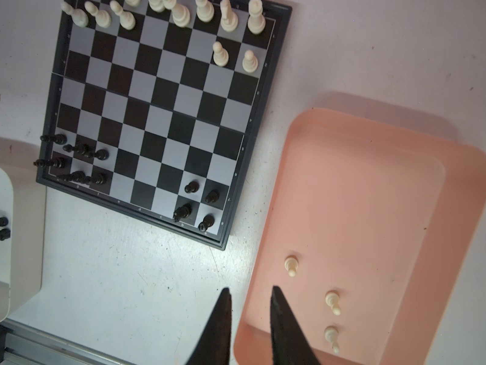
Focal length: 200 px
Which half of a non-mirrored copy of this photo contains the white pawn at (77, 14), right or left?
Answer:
Left.
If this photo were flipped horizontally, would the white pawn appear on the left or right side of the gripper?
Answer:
Right.
